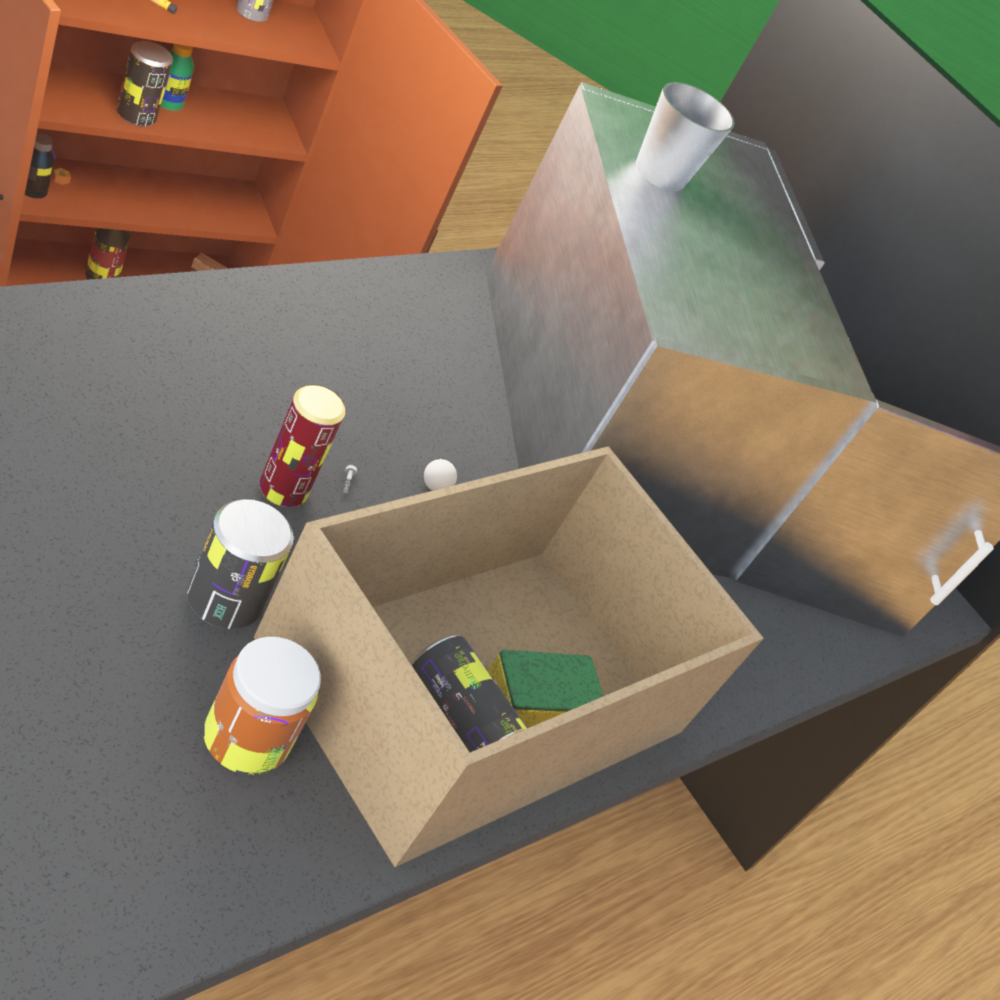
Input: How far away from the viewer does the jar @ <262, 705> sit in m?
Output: 1.12 m
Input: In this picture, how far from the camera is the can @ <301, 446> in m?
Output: 1.35 m
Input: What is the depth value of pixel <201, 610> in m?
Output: 1.27 m
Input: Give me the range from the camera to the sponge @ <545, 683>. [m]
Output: 1.34 m
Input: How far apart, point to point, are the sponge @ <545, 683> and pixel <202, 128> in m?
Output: 1.36 m
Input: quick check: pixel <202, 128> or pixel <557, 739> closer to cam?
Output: pixel <557, 739>
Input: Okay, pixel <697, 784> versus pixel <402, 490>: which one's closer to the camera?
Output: pixel <402, 490>
